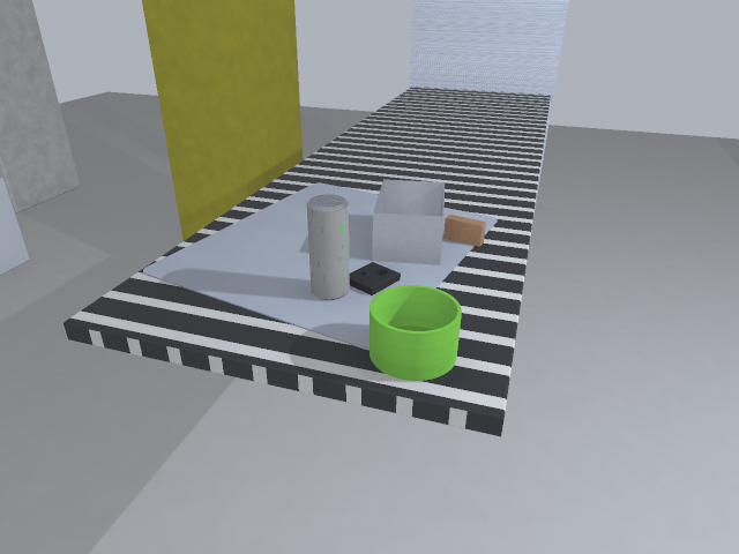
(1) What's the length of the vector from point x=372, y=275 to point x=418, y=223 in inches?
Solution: 4.1
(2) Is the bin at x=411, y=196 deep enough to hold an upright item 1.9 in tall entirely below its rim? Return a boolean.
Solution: True
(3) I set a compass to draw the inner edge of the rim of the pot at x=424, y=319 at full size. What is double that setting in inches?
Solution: 3.7
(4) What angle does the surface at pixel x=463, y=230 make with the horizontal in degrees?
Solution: 90
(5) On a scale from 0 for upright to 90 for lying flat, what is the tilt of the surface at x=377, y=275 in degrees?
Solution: 83
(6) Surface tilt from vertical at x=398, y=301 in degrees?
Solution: 0
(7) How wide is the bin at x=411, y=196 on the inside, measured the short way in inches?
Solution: 3.9
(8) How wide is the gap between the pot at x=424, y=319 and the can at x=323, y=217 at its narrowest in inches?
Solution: 3.8
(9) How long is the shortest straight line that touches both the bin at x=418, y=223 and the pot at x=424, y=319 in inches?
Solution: 7.0
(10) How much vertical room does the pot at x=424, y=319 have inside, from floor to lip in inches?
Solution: 2.2
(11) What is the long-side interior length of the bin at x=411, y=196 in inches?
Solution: 5.9
